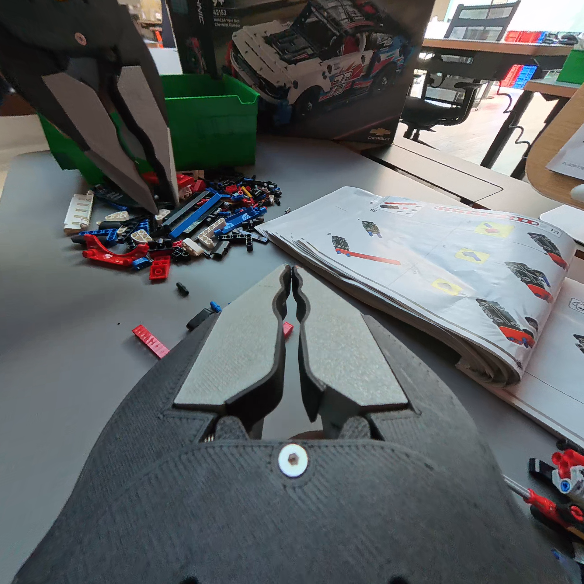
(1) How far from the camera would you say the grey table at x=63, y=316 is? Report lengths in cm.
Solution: The grey table at x=63, y=316 sits about 21.3 centimetres away.
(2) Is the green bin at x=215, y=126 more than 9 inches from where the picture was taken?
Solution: yes
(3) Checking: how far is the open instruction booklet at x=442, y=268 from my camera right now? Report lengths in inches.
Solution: I'd say 9.1 inches.
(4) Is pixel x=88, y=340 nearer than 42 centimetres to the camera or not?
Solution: yes
